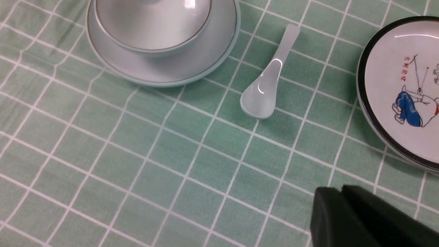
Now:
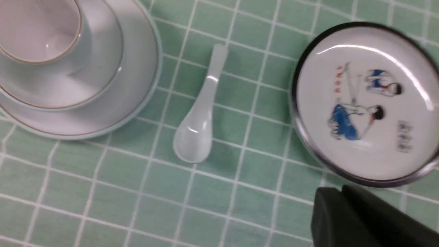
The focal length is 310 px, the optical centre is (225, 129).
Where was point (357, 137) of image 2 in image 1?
[422, 124]
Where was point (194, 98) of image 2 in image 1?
[262, 69]
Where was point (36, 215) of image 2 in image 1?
[103, 150]
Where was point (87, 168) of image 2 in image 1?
[158, 114]
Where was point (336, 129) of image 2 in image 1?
[399, 113]
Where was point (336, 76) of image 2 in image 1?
[404, 65]
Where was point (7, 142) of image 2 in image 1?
[93, 83]
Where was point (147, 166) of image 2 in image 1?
[210, 122]
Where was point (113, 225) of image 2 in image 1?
[171, 170]
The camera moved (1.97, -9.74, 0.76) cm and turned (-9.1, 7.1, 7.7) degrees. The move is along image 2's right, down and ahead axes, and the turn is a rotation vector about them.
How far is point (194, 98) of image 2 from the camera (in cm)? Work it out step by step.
In image 1: (262, 69)
Lens distortion: small
Corrected for the turn = (262, 69) rotated by (9.1, -7.1, -7.7) degrees = (212, 14)
Disparity in y = 14 - 98 = -84 px
Pixels from centre = 14 - 129 = -115 px
Depth = (focal length × move down - pixels from centre × move ahead) / disparity = (310 × (-9.74) - (-115) × 0.76) / (-84) = (-3019.4 - (-87.4)) / (-84) = -2932 / (-84) = 34.9 cm
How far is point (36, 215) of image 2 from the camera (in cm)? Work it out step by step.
In image 1: (103, 150)
Lens distortion: small
Corrected for the turn = (103, 150) rotated by (9.1, -7.1, -7.7) degrees = (57, 120)
Disparity in y = 120 - 215 = -95 px
Pixels from centre = 120 - 129 = -9 px
Depth = (focal length × move down - pixels from centre × move ahead) / disparity = (310 × (-9.74) - (-9) × 0.76) / (-95) = (-3019.4 - (-6.84)) / (-95) = -3012.56 / (-95) = 31.7 cm
